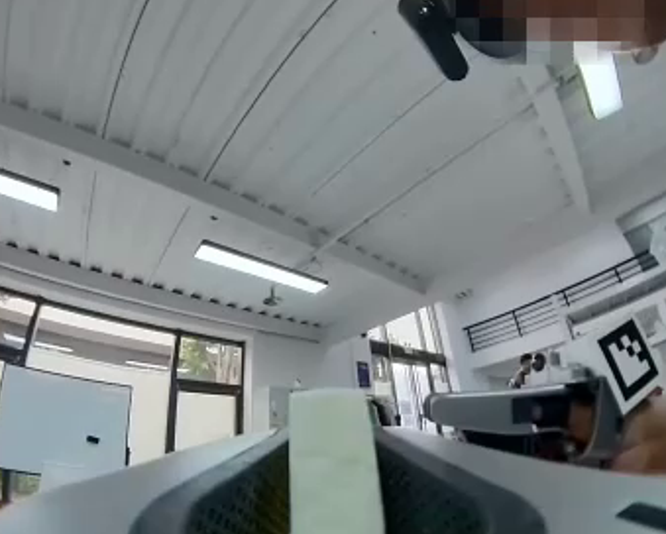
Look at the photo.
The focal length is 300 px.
- the surface at (527,183) depth value: 7 ft
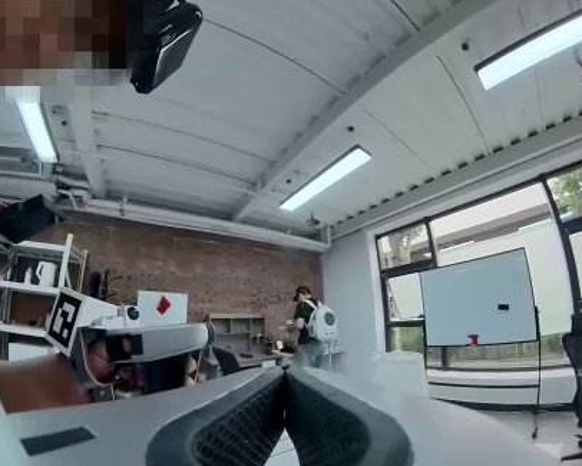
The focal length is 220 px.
- the surface at (446,198) depth value: 9 ft
